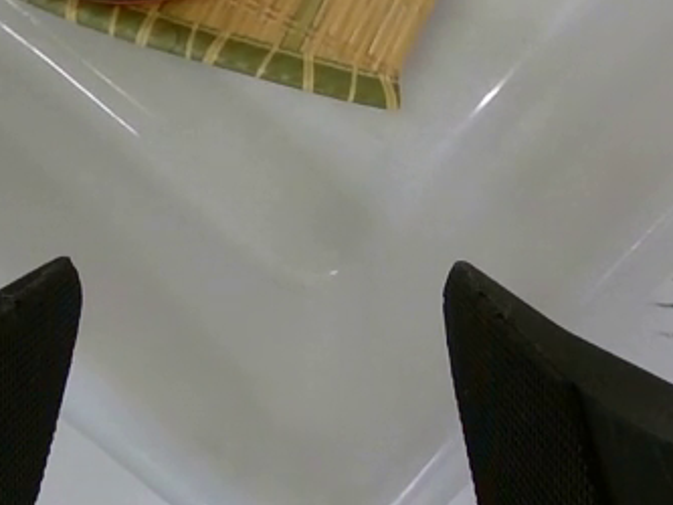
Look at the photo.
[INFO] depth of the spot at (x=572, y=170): 12.4 inches
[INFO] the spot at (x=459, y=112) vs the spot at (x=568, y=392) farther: the spot at (x=459, y=112)
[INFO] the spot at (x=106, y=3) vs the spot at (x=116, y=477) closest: the spot at (x=106, y=3)
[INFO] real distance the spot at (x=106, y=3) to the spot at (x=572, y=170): 7.4 inches
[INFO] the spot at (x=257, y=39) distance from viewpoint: 10.5 inches
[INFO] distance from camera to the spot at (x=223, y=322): 11.4 inches
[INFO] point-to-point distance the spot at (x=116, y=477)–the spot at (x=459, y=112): 8.7 inches
